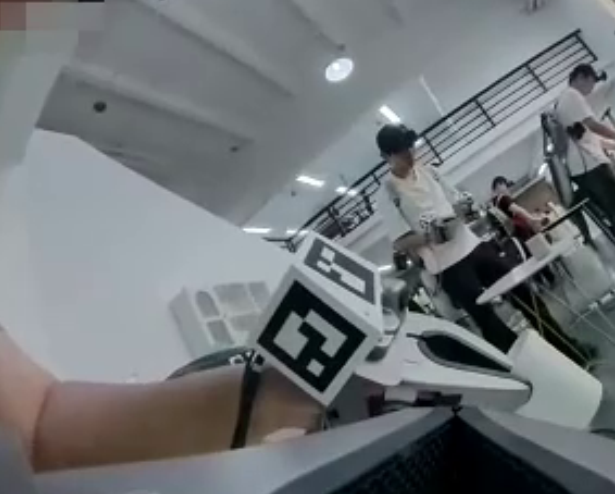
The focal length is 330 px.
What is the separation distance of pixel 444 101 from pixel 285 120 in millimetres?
3568

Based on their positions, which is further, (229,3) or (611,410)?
(229,3)

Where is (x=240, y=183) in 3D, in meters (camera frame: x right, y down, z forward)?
(-1.647, -1.486, 8.427)

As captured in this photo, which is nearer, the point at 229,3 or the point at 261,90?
the point at 229,3

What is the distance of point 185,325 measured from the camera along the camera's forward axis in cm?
292.8

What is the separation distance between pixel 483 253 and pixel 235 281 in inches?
96.56

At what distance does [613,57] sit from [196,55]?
7.28 metres

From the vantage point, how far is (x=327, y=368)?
189mm

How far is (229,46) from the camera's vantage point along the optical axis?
5613 mm

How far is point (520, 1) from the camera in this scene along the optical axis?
475.0 centimetres

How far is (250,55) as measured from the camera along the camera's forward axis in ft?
19.61

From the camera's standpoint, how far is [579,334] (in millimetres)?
1533

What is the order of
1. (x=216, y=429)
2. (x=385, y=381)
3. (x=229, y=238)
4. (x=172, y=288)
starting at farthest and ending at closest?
1. (x=229, y=238)
2. (x=172, y=288)
3. (x=216, y=429)
4. (x=385, y=381)

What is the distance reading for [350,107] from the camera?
688.5 cm

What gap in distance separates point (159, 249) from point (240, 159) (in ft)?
17.65

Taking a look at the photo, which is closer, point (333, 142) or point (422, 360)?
point (422, 360)

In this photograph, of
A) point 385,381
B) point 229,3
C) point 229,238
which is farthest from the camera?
point 229,3

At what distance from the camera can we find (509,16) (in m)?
4.93

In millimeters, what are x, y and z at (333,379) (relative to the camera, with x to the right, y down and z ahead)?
(11, 76, 187)

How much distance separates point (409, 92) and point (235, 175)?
448.3cm

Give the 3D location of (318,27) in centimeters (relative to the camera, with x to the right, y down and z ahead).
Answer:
(-9.3, -396.2, 564.2)

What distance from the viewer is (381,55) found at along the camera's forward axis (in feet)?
20.82

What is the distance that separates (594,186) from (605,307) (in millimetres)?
893
